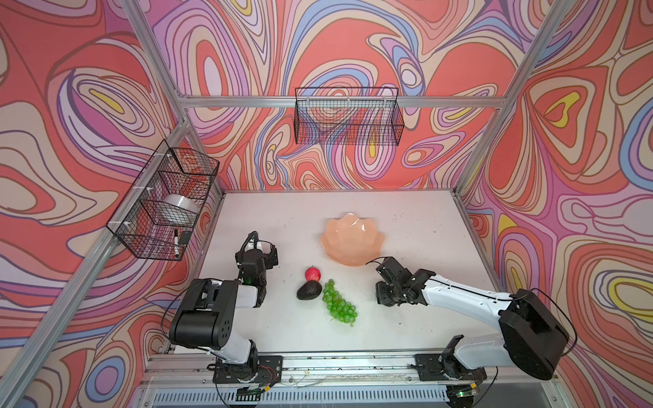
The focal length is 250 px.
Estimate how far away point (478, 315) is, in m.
0.504
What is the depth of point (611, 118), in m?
0.587
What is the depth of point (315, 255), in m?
1.019
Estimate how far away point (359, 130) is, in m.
1.045
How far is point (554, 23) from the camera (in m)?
0.733
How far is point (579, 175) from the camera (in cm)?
66.7
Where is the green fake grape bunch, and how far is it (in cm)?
(344, 311), 82.2 cm
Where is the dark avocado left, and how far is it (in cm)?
(310, 290), 85.4 cm
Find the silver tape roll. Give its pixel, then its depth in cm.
(190, 205), 75.3 cm
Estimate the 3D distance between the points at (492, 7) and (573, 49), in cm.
25.2
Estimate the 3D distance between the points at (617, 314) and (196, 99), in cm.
136.3
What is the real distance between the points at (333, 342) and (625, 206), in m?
0.826
